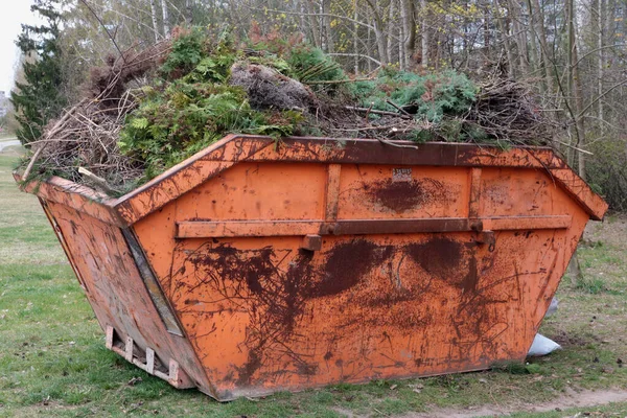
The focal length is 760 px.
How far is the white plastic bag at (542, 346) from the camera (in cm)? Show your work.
Opposite edges: (529, 348), (561, 348)
Physical span ~ 27.8 cm
Span in the image = 561 - 529 = 32 px
Depth = focal length * physical span / span in the image = 760 * 27.8 / 32 = 660.2 cm
